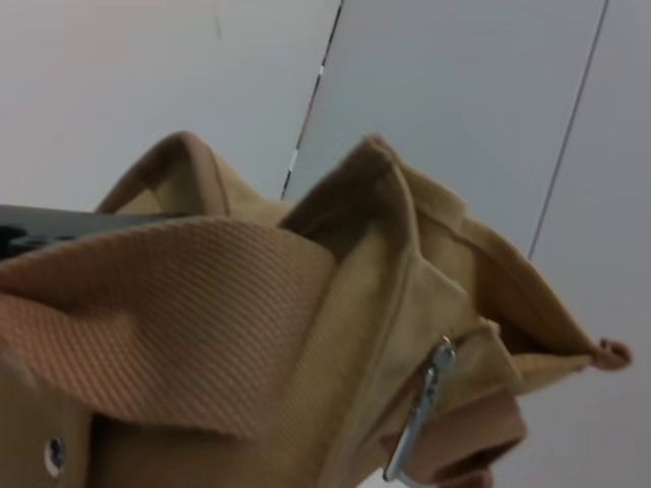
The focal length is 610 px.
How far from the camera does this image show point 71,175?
702 millimetres

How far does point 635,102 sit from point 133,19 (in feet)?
1.76

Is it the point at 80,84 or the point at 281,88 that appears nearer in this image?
the point at 80,84

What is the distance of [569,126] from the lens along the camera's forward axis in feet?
1.92

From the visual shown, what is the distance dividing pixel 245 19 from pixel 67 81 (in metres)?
0.24

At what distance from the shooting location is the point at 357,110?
2.630 feet

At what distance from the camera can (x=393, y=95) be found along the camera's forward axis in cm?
76.2

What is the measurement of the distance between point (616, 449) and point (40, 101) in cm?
65.0

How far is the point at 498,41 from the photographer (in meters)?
0.67

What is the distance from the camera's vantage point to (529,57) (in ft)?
2.09

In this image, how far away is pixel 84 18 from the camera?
2.230 ft

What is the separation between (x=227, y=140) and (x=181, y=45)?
127mm

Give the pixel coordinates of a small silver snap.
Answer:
(54, 454)

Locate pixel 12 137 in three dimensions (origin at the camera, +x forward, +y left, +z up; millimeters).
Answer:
(661, 340, 115)

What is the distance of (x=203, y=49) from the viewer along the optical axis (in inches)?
30.08

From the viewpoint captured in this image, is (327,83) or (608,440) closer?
(608,440)

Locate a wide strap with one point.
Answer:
[174, 316]

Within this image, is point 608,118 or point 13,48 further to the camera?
point 13,48

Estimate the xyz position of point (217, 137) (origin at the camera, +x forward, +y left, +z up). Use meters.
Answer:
(0.794, 0.148, 0.139)
